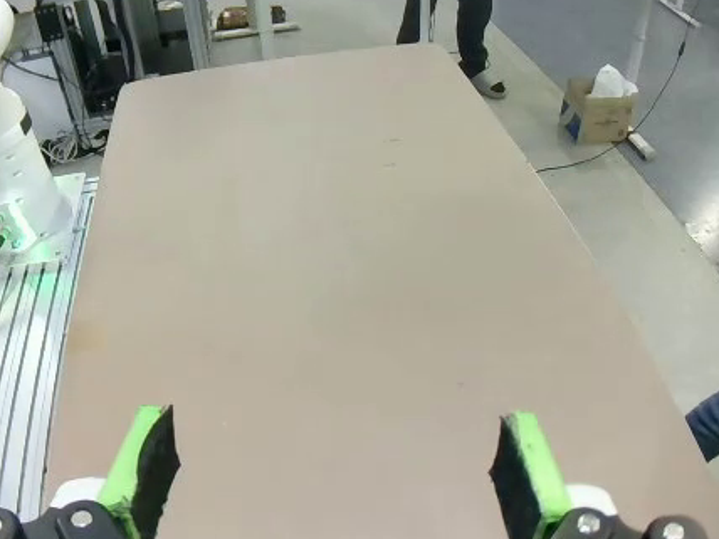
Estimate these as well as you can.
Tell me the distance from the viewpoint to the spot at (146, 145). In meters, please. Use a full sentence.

In camera coordinates, the spot at (146, 145) has a depth of 0.861 m.

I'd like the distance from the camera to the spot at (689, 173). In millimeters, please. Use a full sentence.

From where the picture was taken, the spot at (689, 173) is about 2327 mm away.

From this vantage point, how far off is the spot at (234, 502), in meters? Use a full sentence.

The range from the camera to the spot at (234, 502) is 0.478 m.

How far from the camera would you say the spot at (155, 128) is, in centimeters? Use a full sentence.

Seen from the camera, the spot at (155, 128) lies at a depth of 89.5 cm.

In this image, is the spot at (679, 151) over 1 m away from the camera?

yes

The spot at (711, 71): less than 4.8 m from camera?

yes

